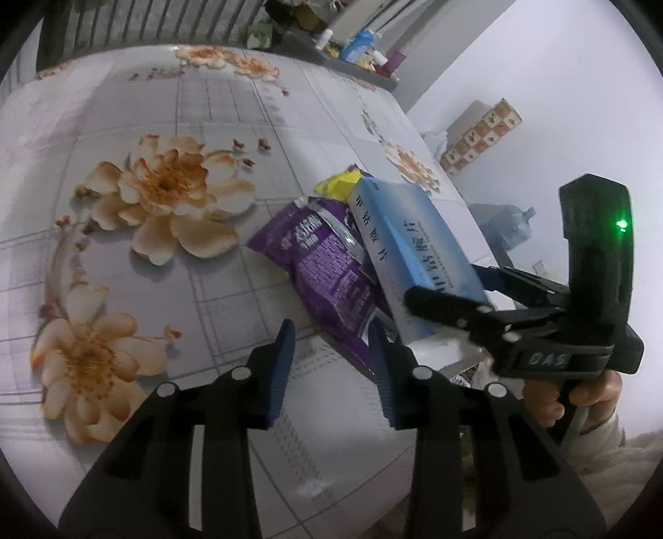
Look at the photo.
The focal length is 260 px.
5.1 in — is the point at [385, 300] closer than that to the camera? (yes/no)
no
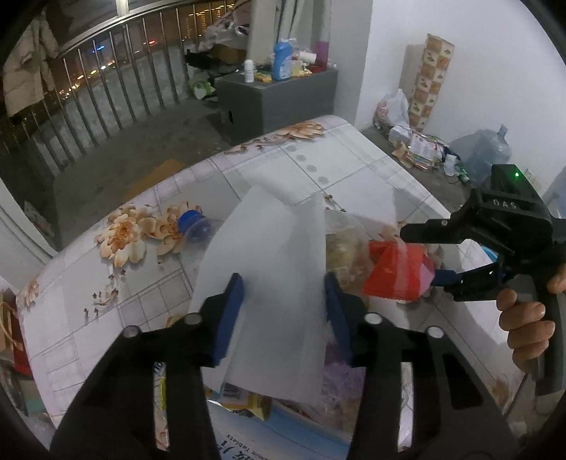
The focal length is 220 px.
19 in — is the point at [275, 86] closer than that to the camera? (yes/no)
no
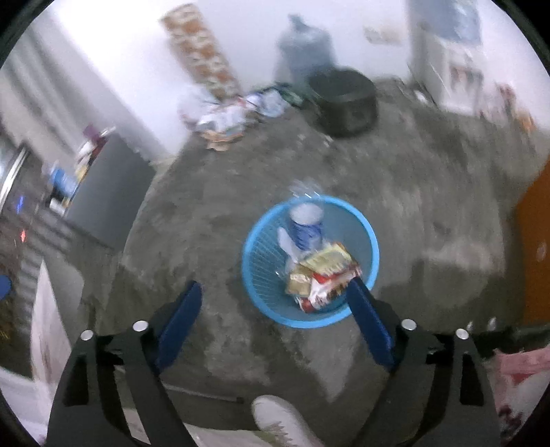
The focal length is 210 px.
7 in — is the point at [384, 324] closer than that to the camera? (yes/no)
yes
